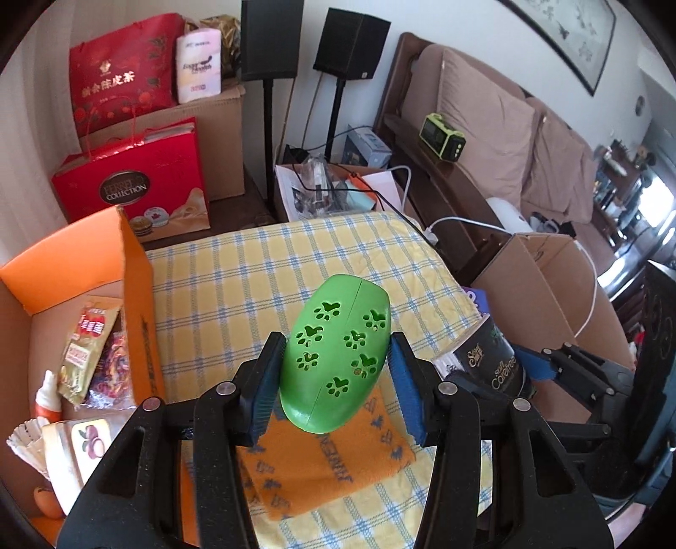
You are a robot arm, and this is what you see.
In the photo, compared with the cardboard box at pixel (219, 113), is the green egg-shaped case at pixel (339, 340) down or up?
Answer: down
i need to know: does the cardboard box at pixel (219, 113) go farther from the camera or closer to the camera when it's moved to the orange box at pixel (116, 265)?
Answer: closer
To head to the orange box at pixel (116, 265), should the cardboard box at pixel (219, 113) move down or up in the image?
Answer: down
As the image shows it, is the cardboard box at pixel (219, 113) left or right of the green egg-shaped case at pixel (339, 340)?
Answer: left
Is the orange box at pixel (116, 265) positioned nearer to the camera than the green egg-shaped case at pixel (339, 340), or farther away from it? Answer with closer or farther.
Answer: farther
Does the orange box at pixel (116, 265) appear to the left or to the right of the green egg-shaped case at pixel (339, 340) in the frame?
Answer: left
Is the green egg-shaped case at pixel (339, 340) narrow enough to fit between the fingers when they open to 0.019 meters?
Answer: no
